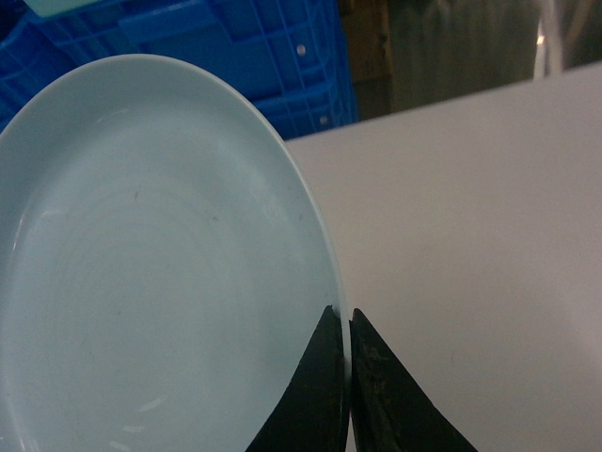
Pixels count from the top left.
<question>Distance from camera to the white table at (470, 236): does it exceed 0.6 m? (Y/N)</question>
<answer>N</answer>
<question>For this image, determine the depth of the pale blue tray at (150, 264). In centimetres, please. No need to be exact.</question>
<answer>around 13 cm</answer>
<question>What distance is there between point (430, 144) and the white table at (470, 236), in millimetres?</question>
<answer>around 135 mm</answer>
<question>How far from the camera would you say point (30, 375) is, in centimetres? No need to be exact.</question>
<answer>around 15 cm</answer>
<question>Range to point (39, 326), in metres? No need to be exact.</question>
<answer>around 0.16 m</answer>
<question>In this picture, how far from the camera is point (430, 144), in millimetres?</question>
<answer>around 447 mm</answer>
